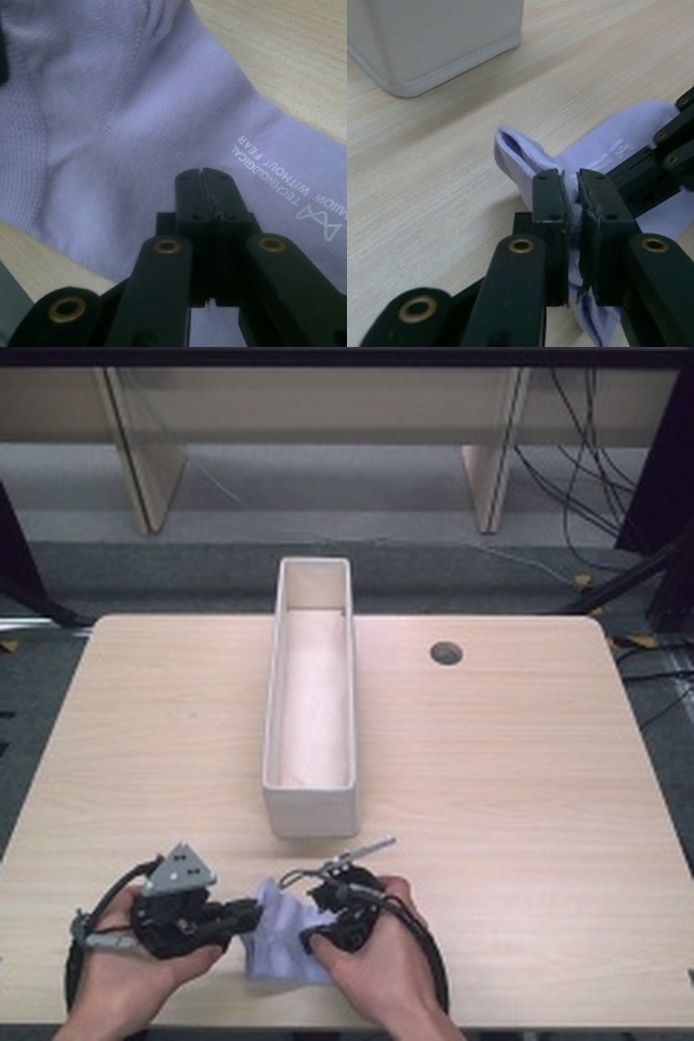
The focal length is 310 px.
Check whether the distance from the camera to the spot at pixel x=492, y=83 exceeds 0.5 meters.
no
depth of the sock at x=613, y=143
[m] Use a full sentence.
By my estimate, the sock at x=613, y=143 is 0.194 meters from the camera.
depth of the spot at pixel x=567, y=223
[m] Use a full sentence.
The spot at pixel x=567, y=223 lies at roughly 0.078 meters from the camera.
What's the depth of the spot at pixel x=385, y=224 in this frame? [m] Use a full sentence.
The distance from the camera to the spot at pixel x=385, y=224 is 0.158 meters.
